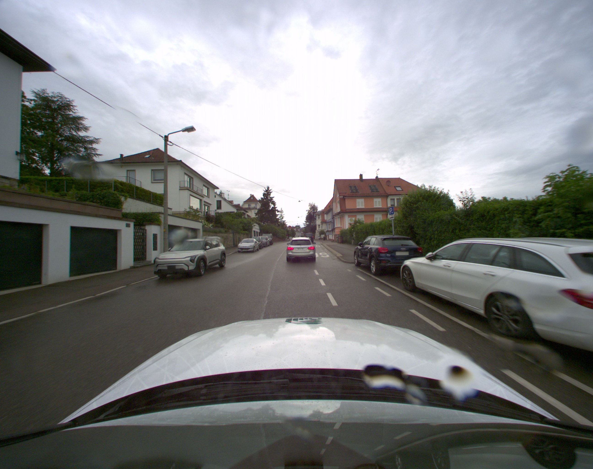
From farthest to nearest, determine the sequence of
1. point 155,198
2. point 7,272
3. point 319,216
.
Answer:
point 319,216
point 155,198
point 7,272

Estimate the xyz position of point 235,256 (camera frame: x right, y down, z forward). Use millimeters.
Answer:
(-5290, 1881, 18130)

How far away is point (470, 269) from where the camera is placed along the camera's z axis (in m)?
3.86

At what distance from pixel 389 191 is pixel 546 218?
131ft

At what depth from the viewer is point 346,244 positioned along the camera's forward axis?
28094 millimetres

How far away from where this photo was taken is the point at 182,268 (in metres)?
8.76

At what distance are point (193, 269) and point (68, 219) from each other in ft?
16.3

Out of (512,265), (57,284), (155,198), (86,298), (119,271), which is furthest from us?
(155,198)

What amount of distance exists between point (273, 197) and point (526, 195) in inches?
2232

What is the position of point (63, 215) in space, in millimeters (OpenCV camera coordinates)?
(-8878, -641, 8326)

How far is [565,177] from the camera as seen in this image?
6348 millimetres

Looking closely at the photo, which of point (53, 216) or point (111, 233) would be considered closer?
point (53, 216)

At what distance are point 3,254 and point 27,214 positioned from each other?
4.30ft

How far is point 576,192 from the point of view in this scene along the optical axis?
538 centimetres

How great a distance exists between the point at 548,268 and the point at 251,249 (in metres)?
20.8

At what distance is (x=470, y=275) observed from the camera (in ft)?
12.6

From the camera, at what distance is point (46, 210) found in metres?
7.72

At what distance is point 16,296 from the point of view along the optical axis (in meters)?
6.31

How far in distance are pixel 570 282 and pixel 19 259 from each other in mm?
12937

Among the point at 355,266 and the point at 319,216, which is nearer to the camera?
the point at 355,266

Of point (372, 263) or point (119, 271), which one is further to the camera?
point (119, 271)

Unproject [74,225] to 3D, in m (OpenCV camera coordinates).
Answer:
(-8.86, -0.29, 8.69)

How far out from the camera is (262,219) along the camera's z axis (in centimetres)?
5945
